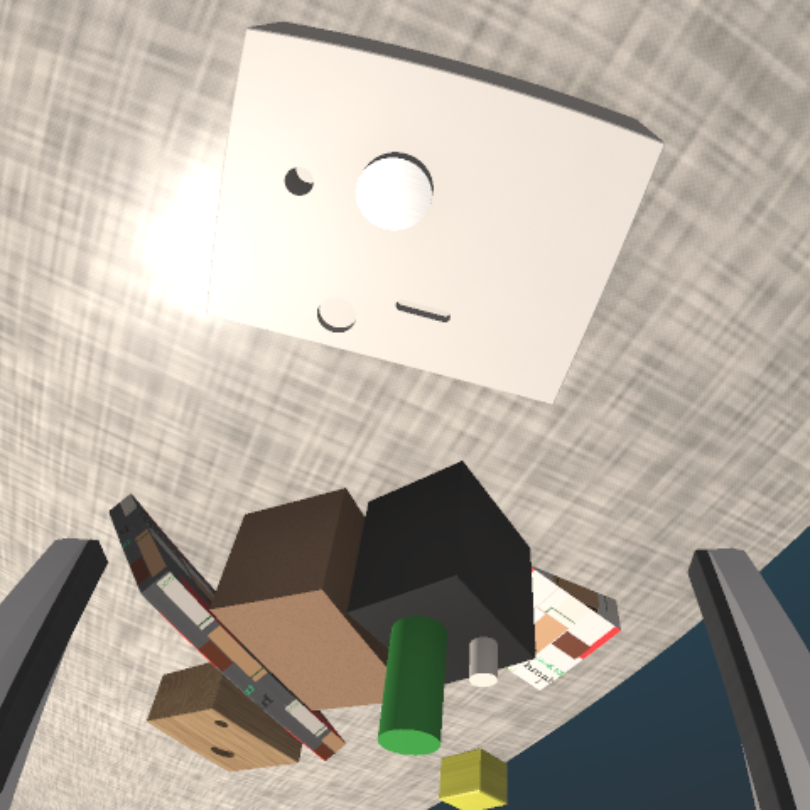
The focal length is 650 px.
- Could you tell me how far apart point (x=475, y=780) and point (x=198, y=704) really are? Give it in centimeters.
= 22
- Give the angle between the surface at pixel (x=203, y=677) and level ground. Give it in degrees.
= 90
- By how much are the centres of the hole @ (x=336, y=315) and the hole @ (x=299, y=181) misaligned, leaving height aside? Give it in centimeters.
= 5
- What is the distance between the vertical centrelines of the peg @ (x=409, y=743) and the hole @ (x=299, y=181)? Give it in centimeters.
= 18
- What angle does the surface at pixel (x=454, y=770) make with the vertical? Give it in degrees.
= 0
